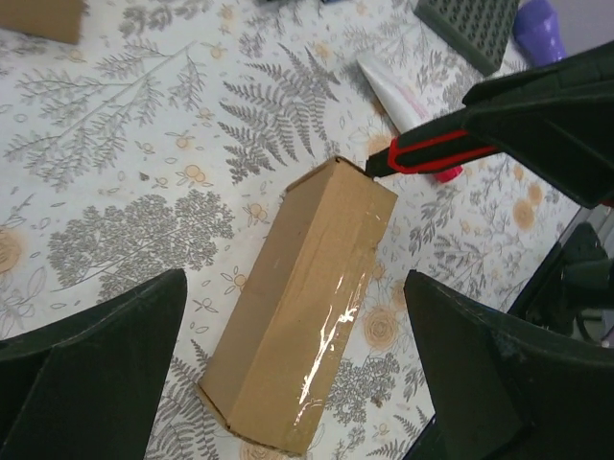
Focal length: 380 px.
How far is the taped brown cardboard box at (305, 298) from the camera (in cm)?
23.0
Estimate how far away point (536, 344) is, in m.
0.08
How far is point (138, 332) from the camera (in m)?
0.10
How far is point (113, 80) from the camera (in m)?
0.28
